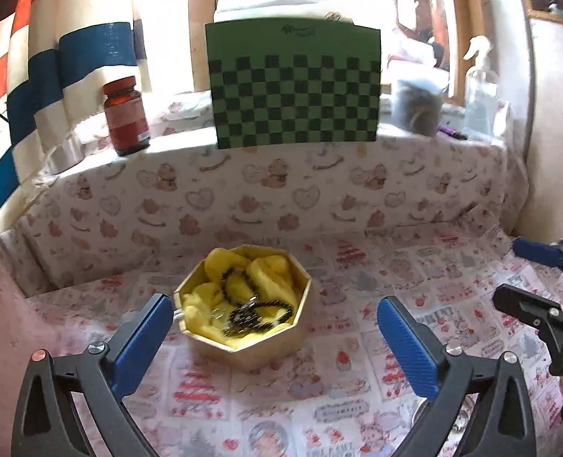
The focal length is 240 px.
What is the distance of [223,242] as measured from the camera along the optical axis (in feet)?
1.08

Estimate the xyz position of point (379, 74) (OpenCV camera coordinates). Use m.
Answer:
(0.103, -0.159, 0.199)

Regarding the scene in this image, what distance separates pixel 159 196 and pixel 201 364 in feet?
0.67

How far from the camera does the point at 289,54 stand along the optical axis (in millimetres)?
181

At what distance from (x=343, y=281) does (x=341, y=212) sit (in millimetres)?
102

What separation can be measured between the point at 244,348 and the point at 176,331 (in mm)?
102

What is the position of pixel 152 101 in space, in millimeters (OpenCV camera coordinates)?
(-198, -197, 299)

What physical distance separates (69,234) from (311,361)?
0.40m

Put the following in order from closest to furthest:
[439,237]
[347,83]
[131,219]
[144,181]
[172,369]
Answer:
[172,369] → [347,83] → [144,181] → [131,219] → [439,237]

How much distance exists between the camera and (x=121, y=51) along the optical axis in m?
0.19

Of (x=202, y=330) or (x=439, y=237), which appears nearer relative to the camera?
(x=202, y=330)

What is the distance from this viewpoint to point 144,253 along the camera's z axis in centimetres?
32.3

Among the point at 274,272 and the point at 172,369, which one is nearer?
the point at 172,369

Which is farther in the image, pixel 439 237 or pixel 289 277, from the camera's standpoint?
pixel 439 237

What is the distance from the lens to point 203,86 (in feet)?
1.11

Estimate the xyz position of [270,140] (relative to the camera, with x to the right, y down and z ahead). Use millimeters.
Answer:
(-11, -90, 235)

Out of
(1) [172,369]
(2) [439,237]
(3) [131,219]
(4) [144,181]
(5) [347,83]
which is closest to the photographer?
(1) [172,369]

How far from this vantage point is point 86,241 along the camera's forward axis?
0.29m

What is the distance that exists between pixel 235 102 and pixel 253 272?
16.8 cm

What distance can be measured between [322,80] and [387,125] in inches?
6.64

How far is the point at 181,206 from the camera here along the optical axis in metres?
0.29

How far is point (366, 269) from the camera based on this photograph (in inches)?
11.05

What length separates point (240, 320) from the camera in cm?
20.1
